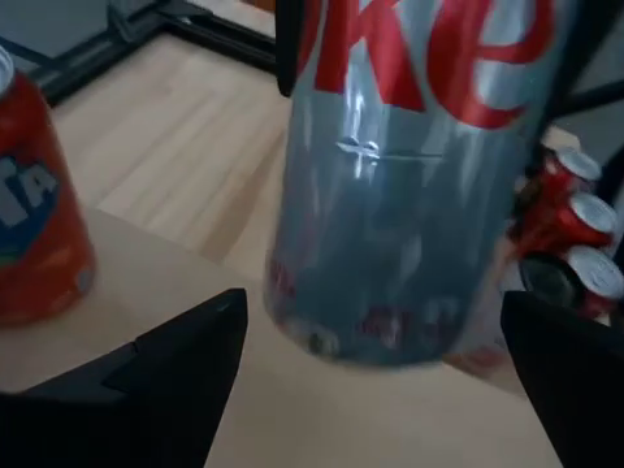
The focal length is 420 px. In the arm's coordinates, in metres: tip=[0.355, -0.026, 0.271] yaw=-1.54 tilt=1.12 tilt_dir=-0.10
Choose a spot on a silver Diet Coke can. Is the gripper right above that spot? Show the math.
Silver Diet Coke can: pixel (425, 77)
Spot straight below the gripper: (379, 310)
Offset right in the picture ~ -0.007 m, after correcting for the viewing angle (in raw pixels, the point is right of the landing spot)
Offset up in the picture ~ 0.022 m
Picture right, in the arm's axes = (cos(yaw), sin(yaw)) = (cos(-1.54), sin(-1.54)) = (0.031, -1.000)
Picture up, in the arm's axes = (-sin(yaw), cos(yaw)) = (1.000, 0.031)
Move = offset right * picture right + offset up * picture up = -0.007 * (0.031, -1.000) + 0.022 * (1.000, 0.031) = (0.022, 0.008) m
New position = tip + move = (0.355, -0.026) + (0.022, 0.008) = (0.377, -0.018) m
Length of the move = sqrt(0.022**2 + 0.008**2) = 0.023 m
Lined up (within 0.02 m)? 0.023 >= 0.02, so no
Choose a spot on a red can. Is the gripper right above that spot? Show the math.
Red can: pixel (599, 273)
Spot straight below the gripper: (379, 310)
Offset right in the picture ~ 0.265 m
Offset up in the picture ~ 0.173 m
Picture right, in the arm's axes = (cos(yaw), sin(yaw)) = (cos(-1.54), sin(-1.54)) = (0.031, -1.000)
Picture up, in the arm's axes = (-sin(yaw), cos(yaw)) = (1.000, 0.031)
Move = offset right * picture right + offset up * picture up = 0.265 * (0.031, -1.000) + 0.173 * (1.000, 0.031) = (0.181, -0.260) m
New position = tip + move = (0.355, -0.026) + (0.181, -0.260) = (0.536, -0.286) m
Length of the move = sqrt(0.181**2 + (-0.260)**2) = 0.317 m
Lined up (within 0.02 m)? 0.317 >= 0.02, so no
